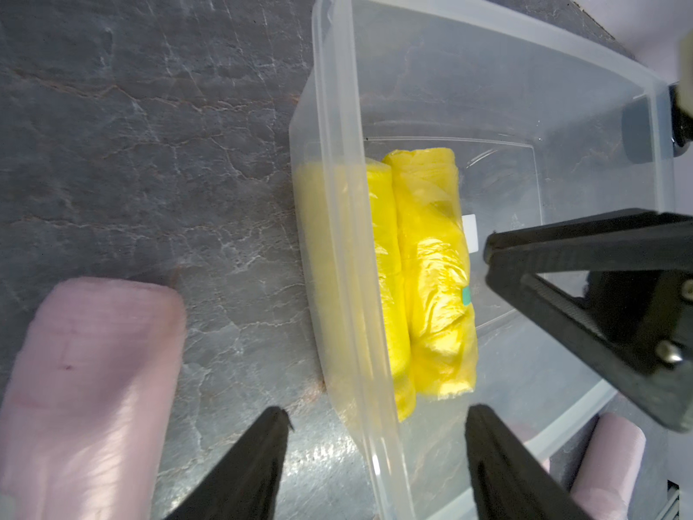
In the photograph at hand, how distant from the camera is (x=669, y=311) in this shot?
3.22 inches

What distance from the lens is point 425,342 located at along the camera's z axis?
0.167m

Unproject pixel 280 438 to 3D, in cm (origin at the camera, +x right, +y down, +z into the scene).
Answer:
(-2.0, 5.2, 9.3)

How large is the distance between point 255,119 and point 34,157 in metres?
0.092

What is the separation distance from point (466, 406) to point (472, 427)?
18.8 centimetres

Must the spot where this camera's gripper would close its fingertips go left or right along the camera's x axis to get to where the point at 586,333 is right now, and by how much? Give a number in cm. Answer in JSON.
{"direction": "right", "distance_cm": 7.4}

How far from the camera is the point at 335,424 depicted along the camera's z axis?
193 mm

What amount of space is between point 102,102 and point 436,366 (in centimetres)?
20.7

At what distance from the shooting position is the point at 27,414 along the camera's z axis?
98 mm

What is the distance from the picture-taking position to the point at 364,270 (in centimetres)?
9.1

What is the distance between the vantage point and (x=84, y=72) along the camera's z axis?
0.137 meters

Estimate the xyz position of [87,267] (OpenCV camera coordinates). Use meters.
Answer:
(-0.114, 0.003, 0.139)

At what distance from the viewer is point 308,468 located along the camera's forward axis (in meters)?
0.185

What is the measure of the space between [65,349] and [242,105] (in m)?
0.128

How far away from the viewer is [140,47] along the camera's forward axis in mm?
145

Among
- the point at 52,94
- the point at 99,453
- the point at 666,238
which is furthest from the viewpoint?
the point at 52,94

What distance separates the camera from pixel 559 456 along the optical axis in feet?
1.044

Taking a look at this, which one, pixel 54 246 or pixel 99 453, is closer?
pixel 99 453

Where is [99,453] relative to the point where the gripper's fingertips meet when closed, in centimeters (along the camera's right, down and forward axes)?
(-8.9, 1.1, 0.9)

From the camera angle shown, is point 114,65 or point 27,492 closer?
point 27,492

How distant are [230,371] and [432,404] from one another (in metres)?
0.156

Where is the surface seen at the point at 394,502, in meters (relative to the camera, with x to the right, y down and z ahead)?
(0.017, 0.077, 0.099)

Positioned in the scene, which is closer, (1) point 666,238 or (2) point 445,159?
(1) point 666,238

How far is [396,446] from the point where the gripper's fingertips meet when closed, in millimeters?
13

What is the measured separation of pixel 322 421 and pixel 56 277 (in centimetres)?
15.1

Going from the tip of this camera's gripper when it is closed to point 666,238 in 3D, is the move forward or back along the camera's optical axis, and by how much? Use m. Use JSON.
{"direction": "back", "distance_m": 0.017}

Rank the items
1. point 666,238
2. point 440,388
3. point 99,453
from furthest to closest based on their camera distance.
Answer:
point 440,388 > point 99,453 > point 666,238
